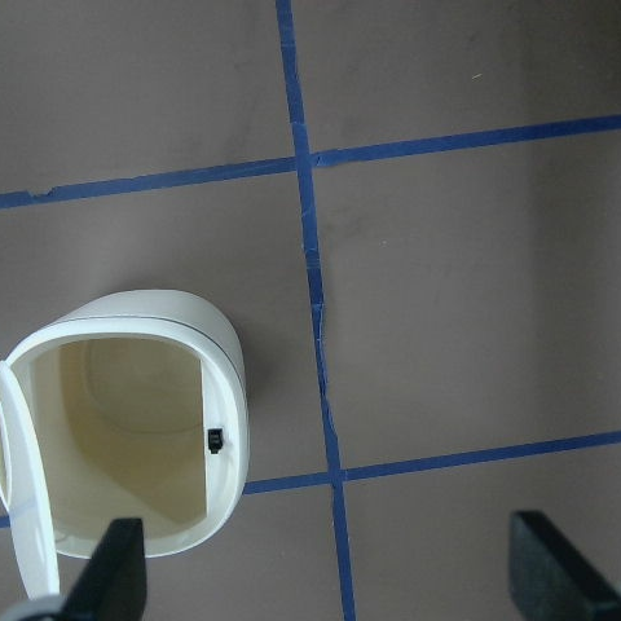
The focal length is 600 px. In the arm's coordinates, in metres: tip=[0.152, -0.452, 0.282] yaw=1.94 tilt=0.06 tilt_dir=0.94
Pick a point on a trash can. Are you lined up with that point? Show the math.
Trash can: pixel (174, 313)
Spot straight below the gripper: (282, 334)
Error right in the image ≈ -0.063 m
Error up in the image ≈ 0.034 m
Image right, in the arm's axes = (cos(yaw), sin(yaw)) = (cos(1.94), sin(1.94)) = (-0.361, 0.933)
Image up, in the arm's axes = (-sin(yaw), cos(yaw)) = (-0.933, -0.361)
Move = error right × image right + error up × image up = -0.063 × (-0.361, 0.933) + 0.034 × (-0.933, -0.361) = (-0.009, -0.071) m
Goal = tip + move = (0.152, -0.452) + (-0.009, -0.071) = (0.143, -0.523) m
Length of the move = √((-0.009)² + (-0.071)²) = 0.072 m
Lined up (within 0.02 m)? 0.072 ≥ 0.02, so no
